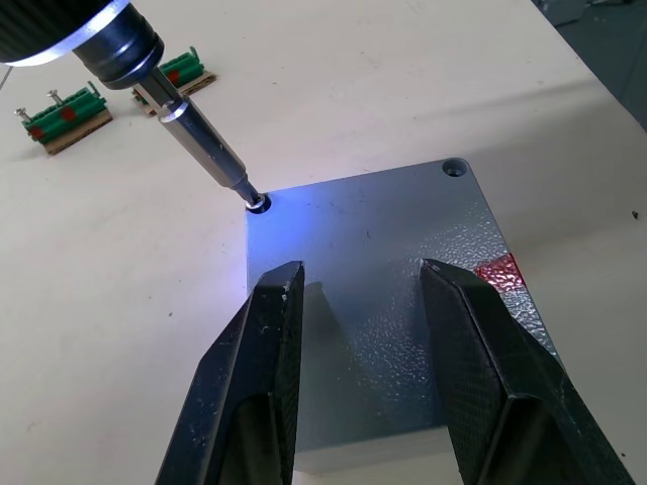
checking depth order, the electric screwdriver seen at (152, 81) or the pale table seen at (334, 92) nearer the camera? electric screwdriver
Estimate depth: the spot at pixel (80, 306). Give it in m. 0.180
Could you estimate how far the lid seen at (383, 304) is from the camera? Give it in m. 0.100
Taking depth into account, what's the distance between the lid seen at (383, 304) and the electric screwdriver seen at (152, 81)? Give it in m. 0.072
